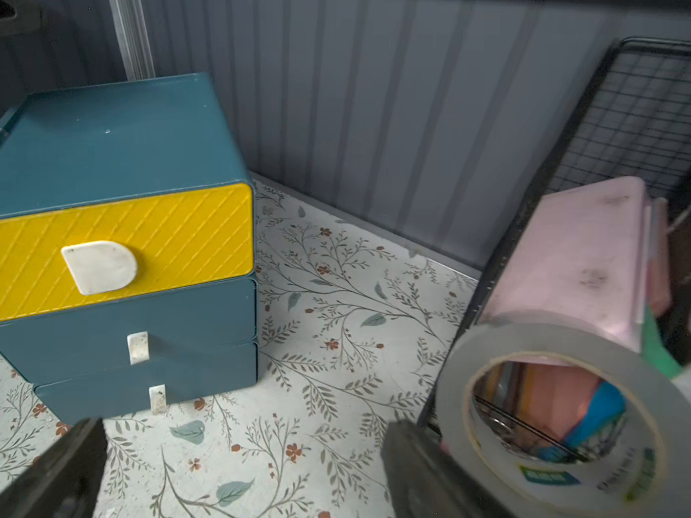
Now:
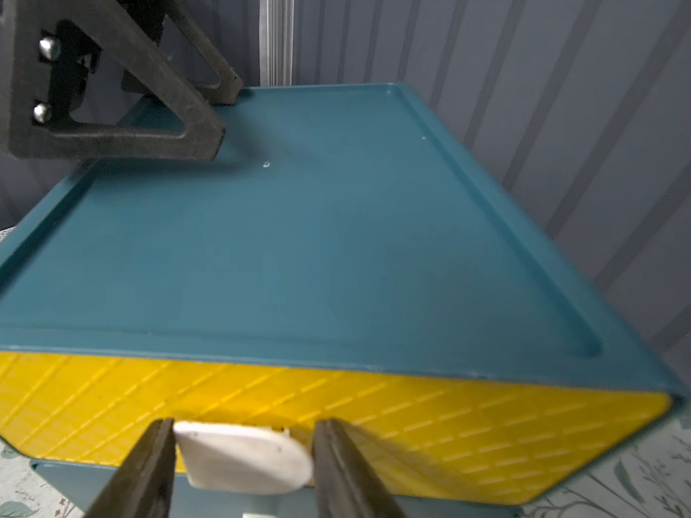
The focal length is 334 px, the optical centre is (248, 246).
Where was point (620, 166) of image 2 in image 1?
[358, 111]
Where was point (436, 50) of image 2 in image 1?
[249, 44]
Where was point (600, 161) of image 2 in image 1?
[349, 109]
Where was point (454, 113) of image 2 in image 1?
[270, 89]
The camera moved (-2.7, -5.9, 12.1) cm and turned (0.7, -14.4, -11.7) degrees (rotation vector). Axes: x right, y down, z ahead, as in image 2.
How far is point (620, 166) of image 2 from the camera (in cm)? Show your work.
Same point in image 1: (358, 111)
Lens distortion: small, but non-square pixels can throw off triangulation
Depth by eye ≈ 28.7 cm
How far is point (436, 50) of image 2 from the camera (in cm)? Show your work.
Same point in image 1: (249, 44)
Lens distortion: small, but non-square pixels can throw off triangulation
Depth by eye ≈ 39.4 cm
